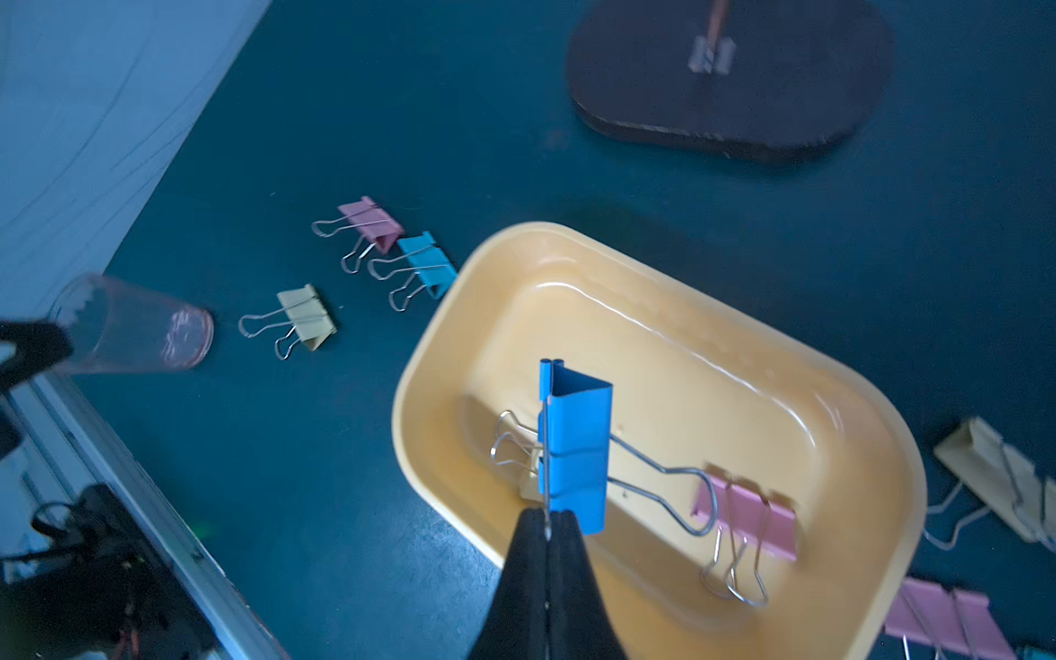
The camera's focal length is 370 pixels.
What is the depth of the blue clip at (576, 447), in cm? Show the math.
True span ≈ 2.4 cm
Edge pixels: (541, 446), (608, 449)
Span in the image = √((608 - 541)² + (449 - 446)²) = 67 px
Distance from the camera = focal length · true span / span in the image = 370 · 2.4 / 67 = 13.3 cm
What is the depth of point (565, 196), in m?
0.300
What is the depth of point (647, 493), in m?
0.238
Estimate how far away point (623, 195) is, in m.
0.288
